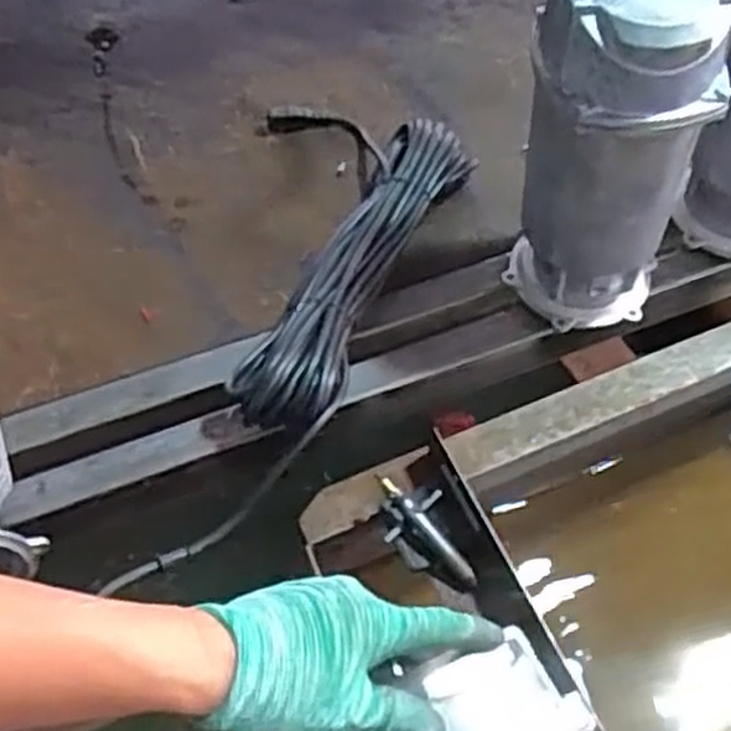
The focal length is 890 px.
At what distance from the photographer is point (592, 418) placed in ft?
2.422

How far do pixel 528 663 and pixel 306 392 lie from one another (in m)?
0.284

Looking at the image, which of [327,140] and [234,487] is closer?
[234,487]

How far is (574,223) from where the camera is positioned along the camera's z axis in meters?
0.699

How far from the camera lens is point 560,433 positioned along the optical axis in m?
0.731

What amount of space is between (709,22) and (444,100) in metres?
0.447

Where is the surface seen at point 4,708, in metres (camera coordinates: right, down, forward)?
(-0.158, 0.152, 0.410)

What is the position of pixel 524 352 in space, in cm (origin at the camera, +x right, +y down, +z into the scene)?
(14.3, -1.1, 79.0)

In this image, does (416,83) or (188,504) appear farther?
(416,83)

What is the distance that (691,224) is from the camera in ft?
2.751

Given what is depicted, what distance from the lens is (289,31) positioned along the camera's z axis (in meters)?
1.073

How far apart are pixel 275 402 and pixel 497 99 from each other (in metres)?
0.452

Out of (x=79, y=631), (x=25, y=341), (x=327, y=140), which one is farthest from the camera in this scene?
(x=327, y=140)

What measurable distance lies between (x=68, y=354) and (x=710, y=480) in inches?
24.24

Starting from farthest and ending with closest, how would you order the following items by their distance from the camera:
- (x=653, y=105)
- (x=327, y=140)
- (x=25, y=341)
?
(x=327, y=140), (x=25, y=341), (x=653, y=105)

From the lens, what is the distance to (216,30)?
1.067 m

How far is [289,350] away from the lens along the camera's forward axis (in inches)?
28.32

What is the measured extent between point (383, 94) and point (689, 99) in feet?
1.448

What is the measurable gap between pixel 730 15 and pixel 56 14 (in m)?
0.780

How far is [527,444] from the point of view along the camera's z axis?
72.5 centimetres

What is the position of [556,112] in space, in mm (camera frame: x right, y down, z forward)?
(135, -177, 620)

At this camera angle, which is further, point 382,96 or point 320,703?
point 382,96

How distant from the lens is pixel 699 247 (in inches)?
32.75
